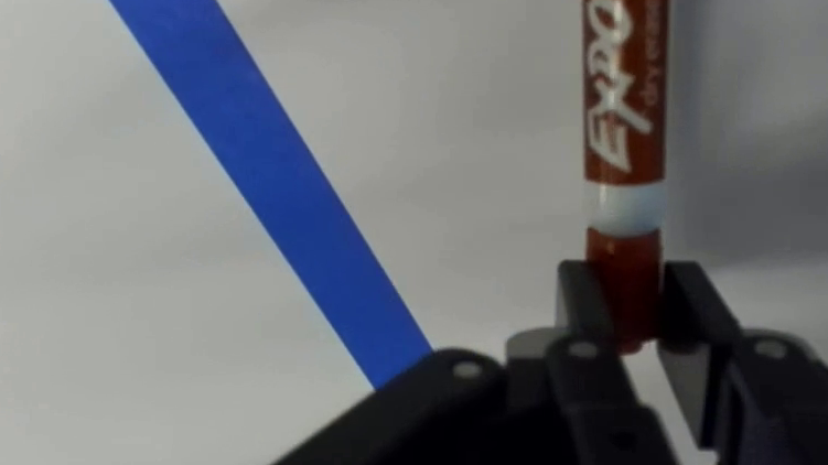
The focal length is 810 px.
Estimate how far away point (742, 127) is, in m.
0.19
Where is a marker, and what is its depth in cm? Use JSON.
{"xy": [627, 106], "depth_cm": 15.3}
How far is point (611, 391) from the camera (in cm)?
11.5
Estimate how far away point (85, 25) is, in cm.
18.8
